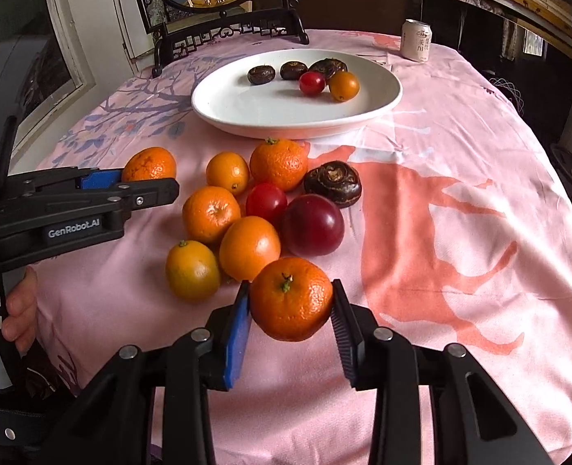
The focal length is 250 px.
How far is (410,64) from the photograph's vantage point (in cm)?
35.5

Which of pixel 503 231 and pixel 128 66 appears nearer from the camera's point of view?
pixel 503 231

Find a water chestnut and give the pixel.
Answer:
(333, 183)

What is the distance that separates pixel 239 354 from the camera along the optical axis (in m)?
0.084

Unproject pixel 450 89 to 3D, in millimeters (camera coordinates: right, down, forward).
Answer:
(258, -222, 285)

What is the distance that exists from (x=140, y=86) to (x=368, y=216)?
594 millimetres

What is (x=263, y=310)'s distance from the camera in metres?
0.101

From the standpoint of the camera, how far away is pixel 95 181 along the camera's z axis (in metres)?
0.147

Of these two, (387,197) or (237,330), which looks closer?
(237,330)

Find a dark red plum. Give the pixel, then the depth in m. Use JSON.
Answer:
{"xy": [314, 225], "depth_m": 0.143}

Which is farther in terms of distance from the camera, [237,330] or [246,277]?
[246,277]

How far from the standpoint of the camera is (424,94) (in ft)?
0.906

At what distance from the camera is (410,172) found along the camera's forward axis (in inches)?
7.37

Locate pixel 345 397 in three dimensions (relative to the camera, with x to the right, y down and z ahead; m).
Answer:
(0.029, 0.082, 0.103)

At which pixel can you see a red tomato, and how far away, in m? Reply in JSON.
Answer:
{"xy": [266, 203], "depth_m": 0.165}

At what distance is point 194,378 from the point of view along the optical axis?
59 millimetres

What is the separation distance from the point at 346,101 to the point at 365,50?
11.25 inches

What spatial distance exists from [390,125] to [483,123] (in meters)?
0.148

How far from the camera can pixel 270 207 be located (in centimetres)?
16.5
